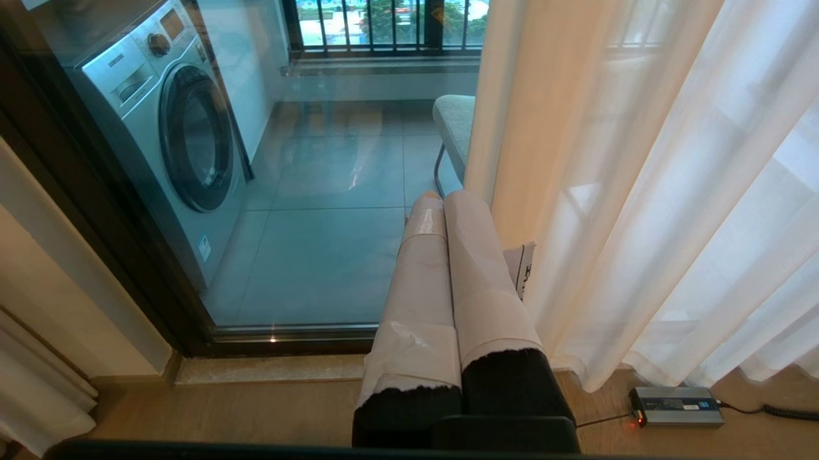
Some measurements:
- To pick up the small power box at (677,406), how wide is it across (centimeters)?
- 10.5 centimeters
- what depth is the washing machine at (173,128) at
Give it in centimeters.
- 78.4 centimeters
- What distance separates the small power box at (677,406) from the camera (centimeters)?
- 118.5 centimeters
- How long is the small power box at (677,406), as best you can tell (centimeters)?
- 24.0 centimeters
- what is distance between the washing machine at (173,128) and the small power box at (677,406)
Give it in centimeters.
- 146.2 centimeters
